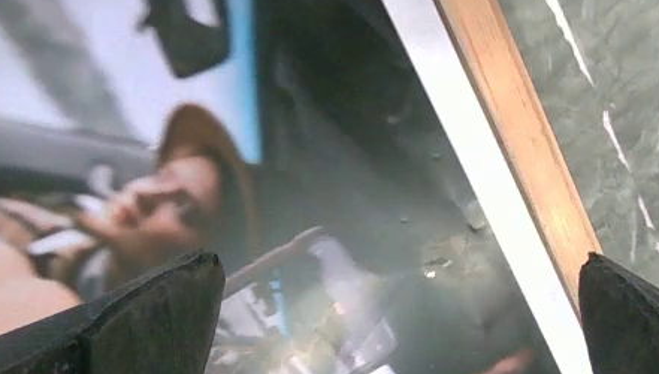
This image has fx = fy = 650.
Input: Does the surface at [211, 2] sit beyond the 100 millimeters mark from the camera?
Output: Yes
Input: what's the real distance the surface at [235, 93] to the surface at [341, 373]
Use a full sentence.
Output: The distance from the surface at [235, 93] to the surface at [341, 373] is 130 millimeters.
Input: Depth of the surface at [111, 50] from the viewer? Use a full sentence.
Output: The surface at [111, 50] is at a depth of 253 millimeters.
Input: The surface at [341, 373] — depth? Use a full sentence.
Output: The depth of the surface at [341, 373] is 289 millimeters.
